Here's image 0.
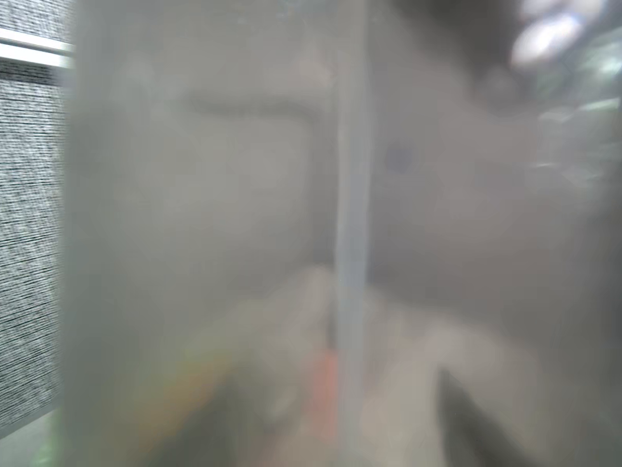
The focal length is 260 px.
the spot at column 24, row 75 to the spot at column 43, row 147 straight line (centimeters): 9.5
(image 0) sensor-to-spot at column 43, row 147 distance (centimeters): 45.0
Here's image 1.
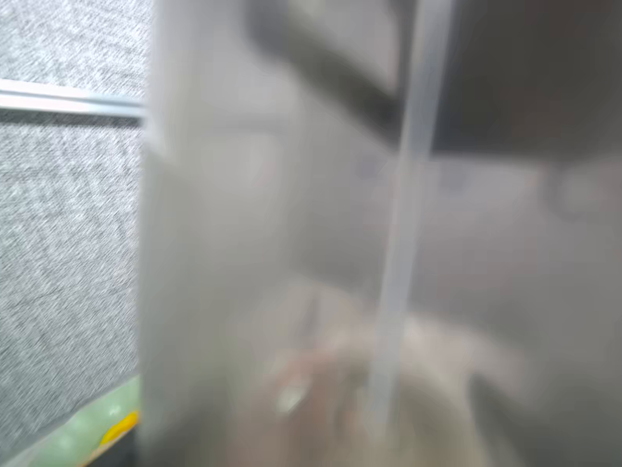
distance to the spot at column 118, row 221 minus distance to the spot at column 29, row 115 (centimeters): 10.8
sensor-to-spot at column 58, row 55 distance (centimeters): 40.5
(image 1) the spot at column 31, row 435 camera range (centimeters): 44.3
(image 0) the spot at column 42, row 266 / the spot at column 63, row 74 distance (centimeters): 29.9
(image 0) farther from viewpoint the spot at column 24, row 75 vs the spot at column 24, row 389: spot at column 24, row 389
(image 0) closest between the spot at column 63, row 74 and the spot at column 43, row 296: spot at column 63, row 74
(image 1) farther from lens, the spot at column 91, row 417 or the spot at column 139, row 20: spot at column 139, row 20
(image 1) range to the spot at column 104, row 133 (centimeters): 46.4
